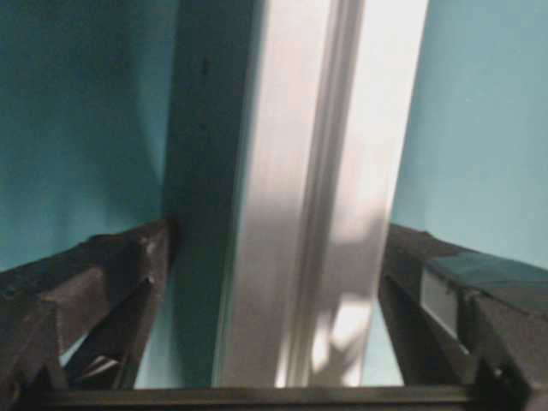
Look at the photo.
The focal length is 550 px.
Input: What distance separates pixel 336,173 from the camera? A rough figure will do.
Output: 4 inches
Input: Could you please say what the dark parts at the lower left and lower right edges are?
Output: The gripper's fingers
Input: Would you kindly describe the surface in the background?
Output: A plain teal or blue-green surface
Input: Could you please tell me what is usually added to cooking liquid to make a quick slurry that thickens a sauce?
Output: Cornstarch mixed with cold water
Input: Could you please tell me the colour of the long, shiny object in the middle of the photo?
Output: Silver-grey
